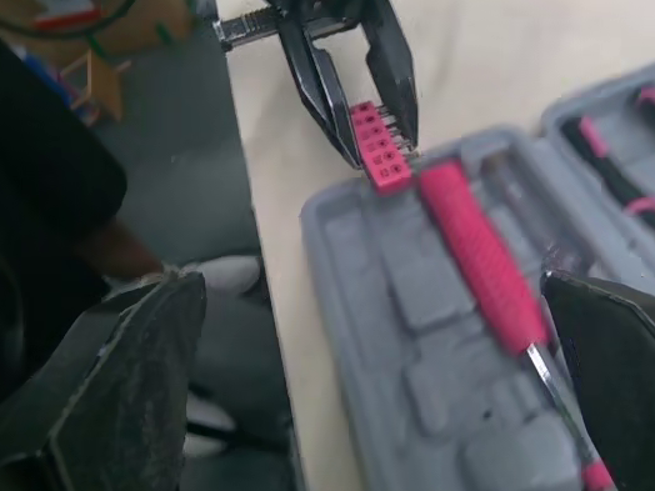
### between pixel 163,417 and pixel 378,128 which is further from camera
pixel 378,128

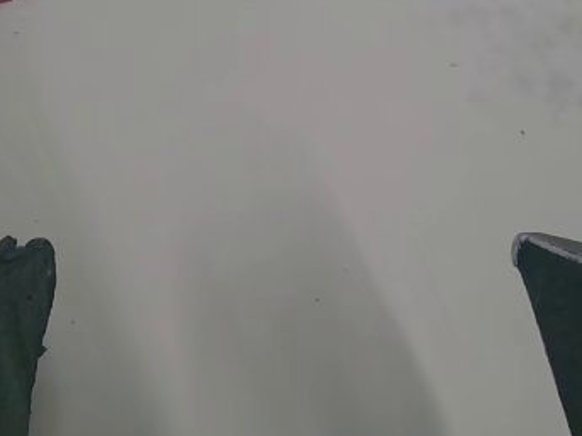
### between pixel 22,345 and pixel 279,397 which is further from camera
pixel 279,397

